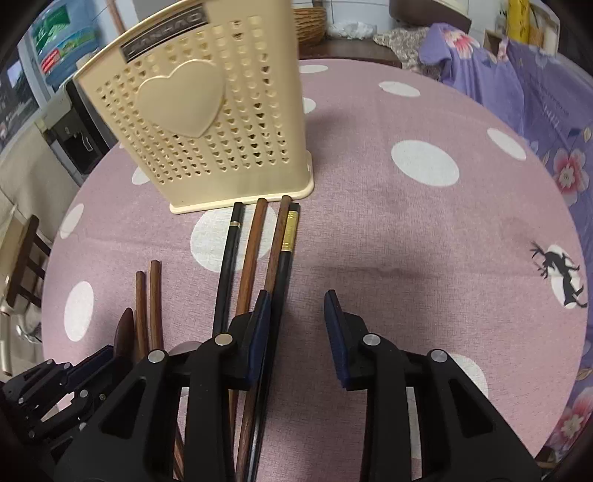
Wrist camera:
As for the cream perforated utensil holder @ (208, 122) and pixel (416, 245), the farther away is pixel (416, 245).
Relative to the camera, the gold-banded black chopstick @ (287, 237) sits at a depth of 15.1 cm.
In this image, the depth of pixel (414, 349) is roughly 10.7 cm.
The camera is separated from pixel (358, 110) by 24.6 cm.
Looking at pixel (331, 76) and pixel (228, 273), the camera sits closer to pixel (228, 273).
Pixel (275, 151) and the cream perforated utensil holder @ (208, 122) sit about 4.6 cm from each other.
